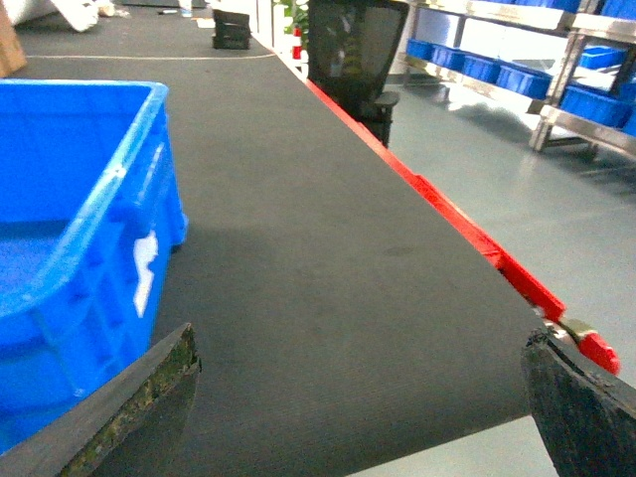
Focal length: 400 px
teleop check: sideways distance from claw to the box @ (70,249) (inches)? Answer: About 5.4 in left, I think.
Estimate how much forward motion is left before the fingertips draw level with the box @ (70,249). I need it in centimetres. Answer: It's 9.1 cm.
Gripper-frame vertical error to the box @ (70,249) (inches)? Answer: Move the gripper 1.1 in down.
